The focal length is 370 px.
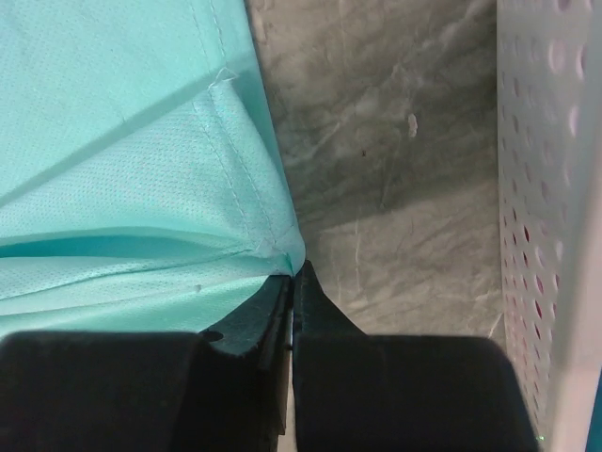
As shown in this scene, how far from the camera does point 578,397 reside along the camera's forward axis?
9.2cm

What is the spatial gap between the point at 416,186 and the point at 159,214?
0.355 feet

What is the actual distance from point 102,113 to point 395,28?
108mm

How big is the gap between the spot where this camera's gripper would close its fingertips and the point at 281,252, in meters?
0.020

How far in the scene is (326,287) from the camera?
185 millimetres

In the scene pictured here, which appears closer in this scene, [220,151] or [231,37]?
[231,37]

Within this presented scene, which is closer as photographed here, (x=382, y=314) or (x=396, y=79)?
(x=396, y=79)

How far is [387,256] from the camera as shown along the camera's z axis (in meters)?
0.176

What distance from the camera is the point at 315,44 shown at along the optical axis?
0.125 m

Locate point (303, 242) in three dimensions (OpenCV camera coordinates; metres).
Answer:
(-0.002, 0.008, 0.169)

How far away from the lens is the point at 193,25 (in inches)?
4.70

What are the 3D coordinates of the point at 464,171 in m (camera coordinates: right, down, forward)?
(0.065, -0.022, 0.153)

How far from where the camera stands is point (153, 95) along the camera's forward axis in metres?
0.131

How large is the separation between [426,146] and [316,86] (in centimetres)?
5.0

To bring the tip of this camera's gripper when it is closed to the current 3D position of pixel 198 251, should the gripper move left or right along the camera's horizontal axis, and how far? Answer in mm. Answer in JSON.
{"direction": "left", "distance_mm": 44}

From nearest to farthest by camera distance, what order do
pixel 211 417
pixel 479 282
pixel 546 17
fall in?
pixel 211 417 → pixel 546 17 → pixel 479 282

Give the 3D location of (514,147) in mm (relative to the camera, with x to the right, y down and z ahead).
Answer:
(68, -26, 122)

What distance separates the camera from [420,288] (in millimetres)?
188

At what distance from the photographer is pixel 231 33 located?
0.121 meters

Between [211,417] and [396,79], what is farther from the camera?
[396,79]

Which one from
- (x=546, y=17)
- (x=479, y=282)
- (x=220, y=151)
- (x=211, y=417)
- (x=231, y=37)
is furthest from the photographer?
(x=479, y=282)

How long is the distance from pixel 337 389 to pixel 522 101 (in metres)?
0.108

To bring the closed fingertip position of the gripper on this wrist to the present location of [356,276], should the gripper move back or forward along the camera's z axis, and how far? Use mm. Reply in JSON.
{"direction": "forward", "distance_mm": 33}

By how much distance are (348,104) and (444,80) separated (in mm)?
36

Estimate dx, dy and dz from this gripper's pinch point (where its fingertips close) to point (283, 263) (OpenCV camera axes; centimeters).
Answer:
(-0.6, -0.1, 2.0)

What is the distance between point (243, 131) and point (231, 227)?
42 mm

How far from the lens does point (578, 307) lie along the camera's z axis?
0.243 ft
